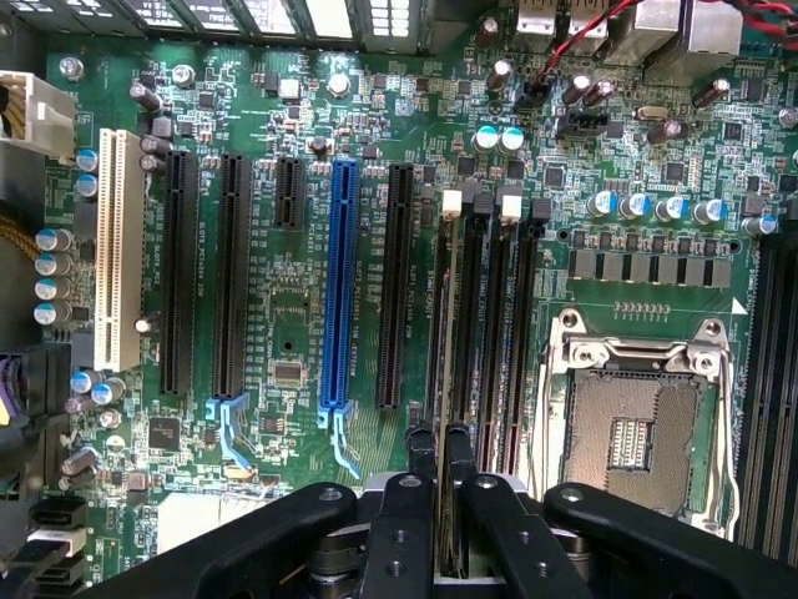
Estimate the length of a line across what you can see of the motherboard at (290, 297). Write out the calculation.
True span ≈ 27.1 cm
Endpoints: (37, 311), (756, 272)
Span in the image = sqrt((756 - 37)^2 + (311 - 272)^2) = 720 px
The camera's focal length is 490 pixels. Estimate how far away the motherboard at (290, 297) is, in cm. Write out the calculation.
Distance from the camera = focal length * true span / span in the image = 490 * 27.1 / 720 = 18.4 cm
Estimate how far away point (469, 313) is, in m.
0.184
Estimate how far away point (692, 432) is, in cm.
18.9
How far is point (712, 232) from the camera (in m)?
0.185
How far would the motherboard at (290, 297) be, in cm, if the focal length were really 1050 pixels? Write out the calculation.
Distance from the camera = focal length * true span / span in the image = 1050 * 27.1 / 720 = 39.5 cm
